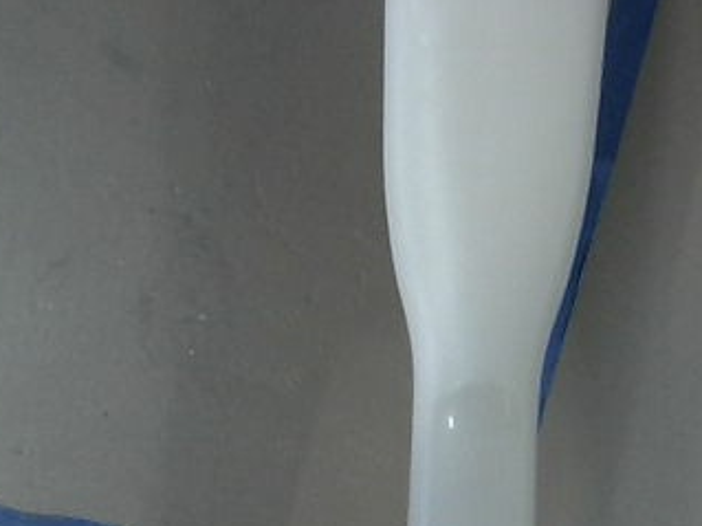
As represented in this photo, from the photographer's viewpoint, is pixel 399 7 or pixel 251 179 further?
pixel 251 179

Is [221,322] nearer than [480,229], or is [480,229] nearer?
[480,229]

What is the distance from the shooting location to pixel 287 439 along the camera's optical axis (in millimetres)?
244

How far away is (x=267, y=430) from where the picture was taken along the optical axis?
0.244 metres

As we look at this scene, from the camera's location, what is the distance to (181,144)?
23.4cm

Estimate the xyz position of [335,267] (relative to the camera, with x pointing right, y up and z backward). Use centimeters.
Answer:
(-0.4, -0.1, -23.7)

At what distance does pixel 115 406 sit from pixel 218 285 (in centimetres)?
3.9

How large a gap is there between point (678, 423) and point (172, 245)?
0.127 meters

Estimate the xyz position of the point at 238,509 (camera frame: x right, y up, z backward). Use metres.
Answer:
(-0.028, -0.060, -0.247)

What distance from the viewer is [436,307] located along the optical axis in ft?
0.594

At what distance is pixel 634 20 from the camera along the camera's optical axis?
22.5 cm

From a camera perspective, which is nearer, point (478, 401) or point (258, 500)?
point (478, 401)

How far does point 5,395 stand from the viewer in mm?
245

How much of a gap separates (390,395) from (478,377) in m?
0.063

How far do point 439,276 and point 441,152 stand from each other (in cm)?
2.2

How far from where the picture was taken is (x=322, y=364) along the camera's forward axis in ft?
0.790

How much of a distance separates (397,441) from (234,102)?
8.8 centimetres

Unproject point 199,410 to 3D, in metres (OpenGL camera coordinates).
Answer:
(-0.036, -0.035, -0.244)

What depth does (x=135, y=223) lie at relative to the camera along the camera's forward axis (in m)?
0.237

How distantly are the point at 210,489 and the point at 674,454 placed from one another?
113mm

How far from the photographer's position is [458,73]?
17.6 cm
